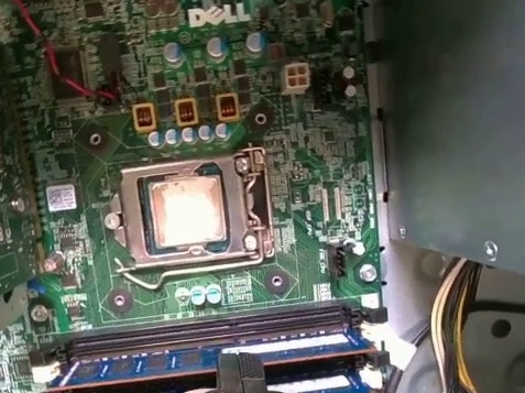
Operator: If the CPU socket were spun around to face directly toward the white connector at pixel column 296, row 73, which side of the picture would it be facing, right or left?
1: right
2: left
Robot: 1
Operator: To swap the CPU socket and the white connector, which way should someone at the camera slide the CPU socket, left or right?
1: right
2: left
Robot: 1
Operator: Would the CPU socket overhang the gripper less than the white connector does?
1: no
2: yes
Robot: 1
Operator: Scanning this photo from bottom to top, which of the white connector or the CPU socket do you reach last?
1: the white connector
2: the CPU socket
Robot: 1
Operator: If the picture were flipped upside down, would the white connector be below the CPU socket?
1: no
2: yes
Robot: 2
